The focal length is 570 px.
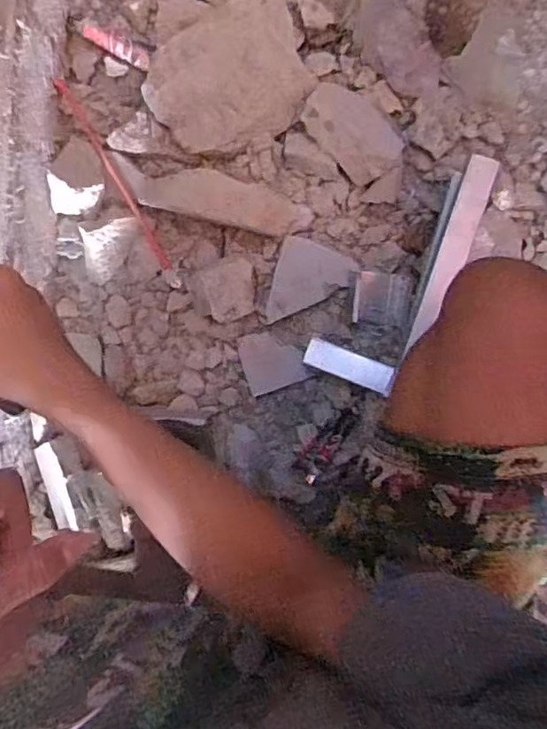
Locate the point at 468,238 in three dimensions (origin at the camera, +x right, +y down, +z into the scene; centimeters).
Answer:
(21.8, -14.1, 63.3)

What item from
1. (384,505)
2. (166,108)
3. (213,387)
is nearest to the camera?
(384,505)

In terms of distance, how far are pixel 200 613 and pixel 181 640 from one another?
0.034 m

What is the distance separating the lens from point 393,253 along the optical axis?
0.717 metres

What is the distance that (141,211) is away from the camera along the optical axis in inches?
27.85

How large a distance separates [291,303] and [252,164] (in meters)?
0.180

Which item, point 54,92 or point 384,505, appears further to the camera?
point 54,92

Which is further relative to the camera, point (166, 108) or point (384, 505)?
point (166, 108)

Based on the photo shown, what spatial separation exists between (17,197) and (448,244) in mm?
477

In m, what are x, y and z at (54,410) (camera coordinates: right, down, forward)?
(-0.136, 0.029, 0.352)

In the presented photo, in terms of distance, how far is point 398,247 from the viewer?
2.346 ft

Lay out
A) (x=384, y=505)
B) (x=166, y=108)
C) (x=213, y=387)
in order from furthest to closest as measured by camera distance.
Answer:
(x=213, y=387) > (x=166, y=108) > (x=384, y=505)

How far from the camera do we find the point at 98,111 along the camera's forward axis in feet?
2.369

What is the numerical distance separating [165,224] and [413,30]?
0.380 meters

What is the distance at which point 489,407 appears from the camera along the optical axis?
0.414 m

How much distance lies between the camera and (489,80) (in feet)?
2.322

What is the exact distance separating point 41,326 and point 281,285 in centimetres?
41.0

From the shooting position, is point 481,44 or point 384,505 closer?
point 384,505

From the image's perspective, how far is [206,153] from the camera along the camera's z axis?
0.707 meters

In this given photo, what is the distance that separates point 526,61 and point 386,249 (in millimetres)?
300

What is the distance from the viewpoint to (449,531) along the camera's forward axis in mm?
418

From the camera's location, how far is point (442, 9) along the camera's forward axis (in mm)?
700

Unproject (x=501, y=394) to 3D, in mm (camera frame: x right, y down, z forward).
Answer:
(165, 21, 410)
